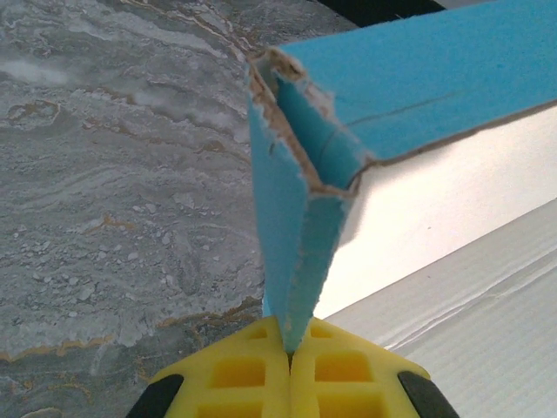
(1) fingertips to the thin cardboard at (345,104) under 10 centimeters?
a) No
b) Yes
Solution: b
